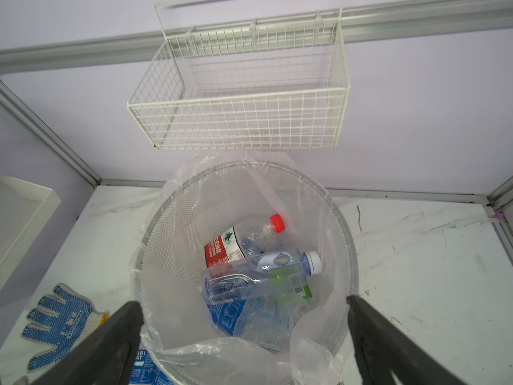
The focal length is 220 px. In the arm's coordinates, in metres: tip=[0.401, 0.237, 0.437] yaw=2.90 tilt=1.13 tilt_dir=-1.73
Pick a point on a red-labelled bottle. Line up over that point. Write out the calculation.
Red-labelled bottle: pixel (230, 246)
Where the gripper would land: (278, 350)
Gap right in the image ≈ -0.061 m
Gap up in the image ≈ 0.133 m
Image right, in the arm's axes = (cos(yaw), sin(yaw)) = (cos(2.90), sin(2.90)) = (-0.971, 0.239)
Image up, in the arm's axes = (-sin(yaw), cos(yaw)) = (-0.239, -0.971)
Move = gap right · image right + gap up · image up = -0.061 · (-0.971, 0.239) + 0.133 · (-0.239, -0.971) = (0.027, -0.144) m
New position = tip + move = (0.401, 0.237) + (0.027, -0.144) = (0.428, 0.093) m
Length of the move = √(0.027² + (-0.144)²) = 0.147 m
Lined up already (within 0.02 m)? 0.147 ≥ 0.02, so no
